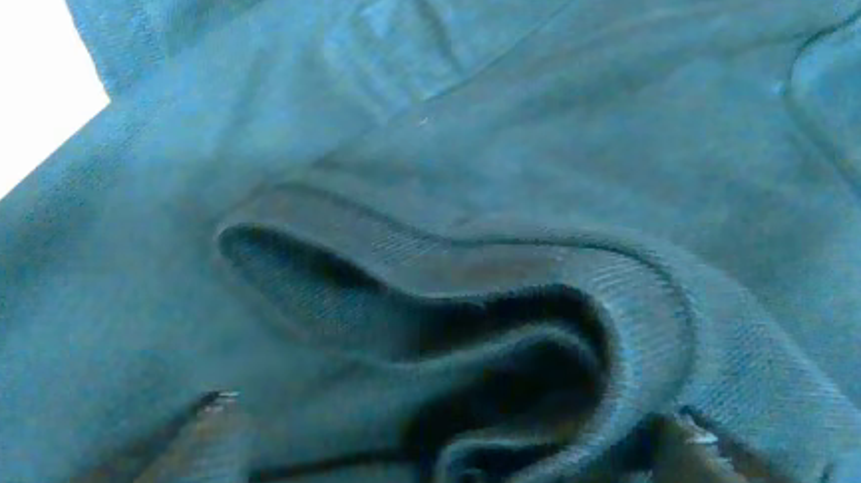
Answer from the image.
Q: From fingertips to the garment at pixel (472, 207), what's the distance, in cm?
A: 6.0
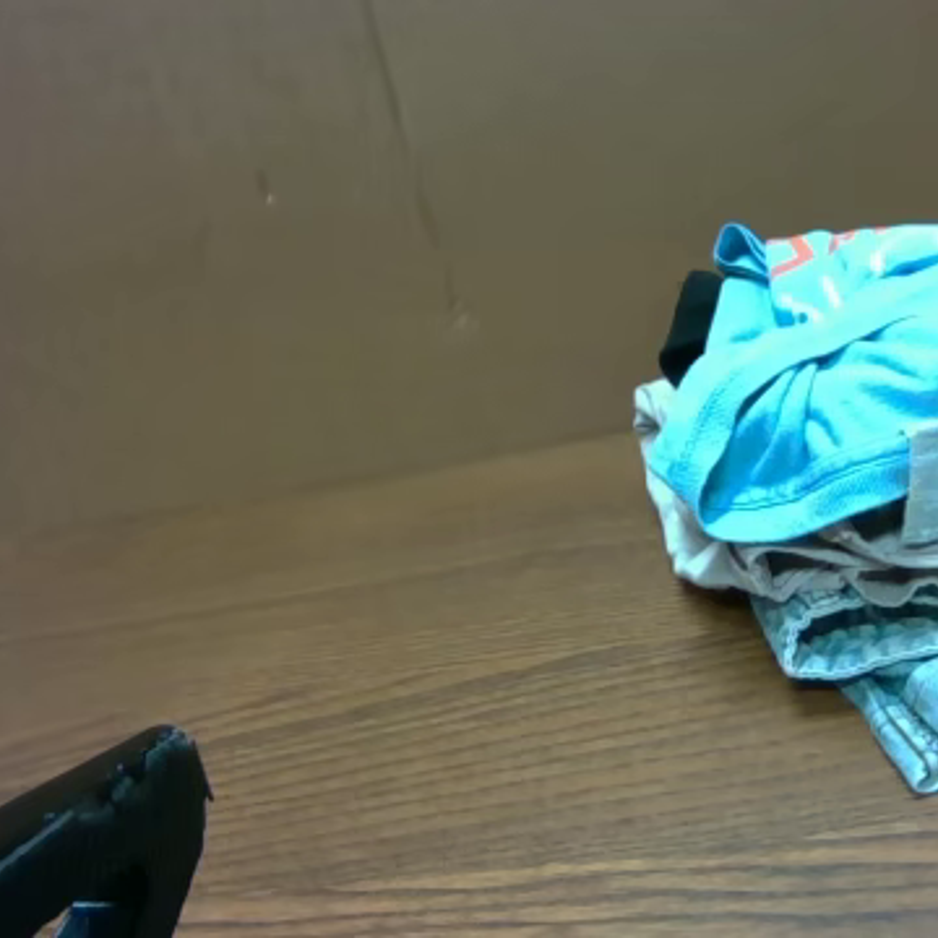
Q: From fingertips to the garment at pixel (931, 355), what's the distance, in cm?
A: 25.1
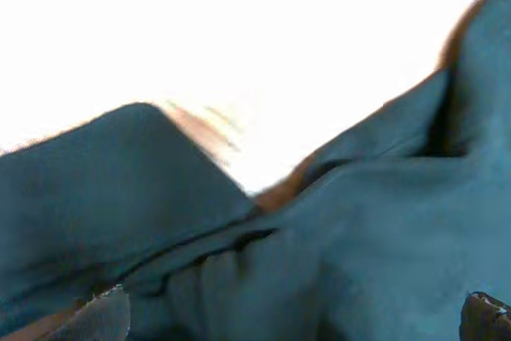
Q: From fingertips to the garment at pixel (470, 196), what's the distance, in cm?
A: 13.7
